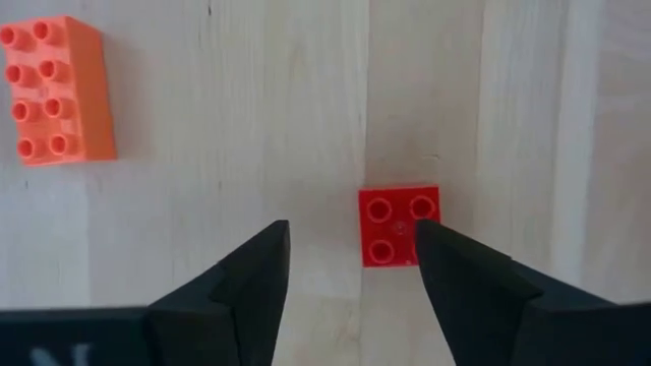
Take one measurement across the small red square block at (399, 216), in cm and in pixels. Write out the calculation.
Physical size: about 3.1 cm
Opposite edges: (398, 187), (401, 265)
Size in the image = sqrt((401 - 398)^2 + (265 - 187)^2) = 78 px
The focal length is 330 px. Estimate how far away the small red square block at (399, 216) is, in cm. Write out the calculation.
Depth = focal length * physical size / size in the image = 330 * 3.1 / 78 = 13.1 cm
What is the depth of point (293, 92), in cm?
14.9
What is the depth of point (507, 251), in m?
0.142
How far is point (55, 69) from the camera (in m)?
0.139
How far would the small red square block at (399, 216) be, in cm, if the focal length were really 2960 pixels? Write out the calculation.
Depth = focal length * physical size / size in the image = 2960 * 3.1 / 78 = 117.6 cm
